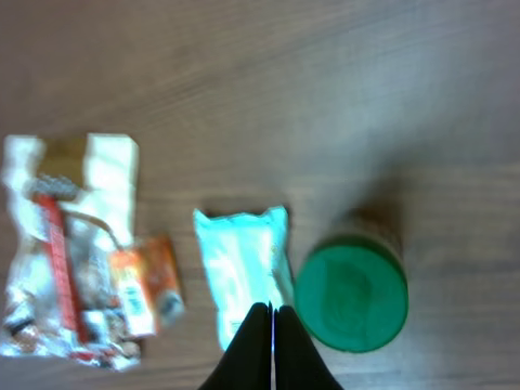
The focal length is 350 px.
Pushed sideways the long way to the frame's border, which border does the green lid hit, right or left?
A) left
B) right
Answer:
A)
If the green lid were pushed directly toward the centre of the photo, which way would it move in the image, left or right?
A) left
B) right
Answer:
A)
